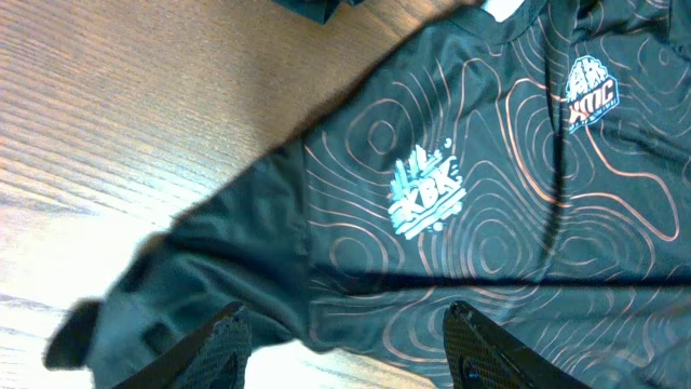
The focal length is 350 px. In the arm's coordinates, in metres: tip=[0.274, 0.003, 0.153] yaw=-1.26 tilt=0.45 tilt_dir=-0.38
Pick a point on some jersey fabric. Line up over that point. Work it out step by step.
Jersey fabric: pixel (486, 187)
Where the gripper would land: (280, 216)
Gap right in the image ≈ 0.173 m
Gap up in the image ≈ 0.017 m
Image right, in the arm's axes = (cos(yaw), sin(yaw)) = (cos(-1.26), sin(-1.26)) = (0.306, -0.952)
Image up, in the arm's axes = (-sin(yaw), cos(yaw)) = (0.952, 0.306)
Move = gap right × image right + gap up × image up = 0.173 × (0.306, -0.952) + 0.017 × (0.952, 0.306) = (0.069, -0.159) m
Target = tip + move = (0.274, 0.003) + (0.069, -0.159) = (0.343, -0.156) m
Distance to move = √(0.069² + (-0.159)²) = 0.173 m
Lined up before moving (within 0.02 m)? 0.173 ≥ 0.02, so no
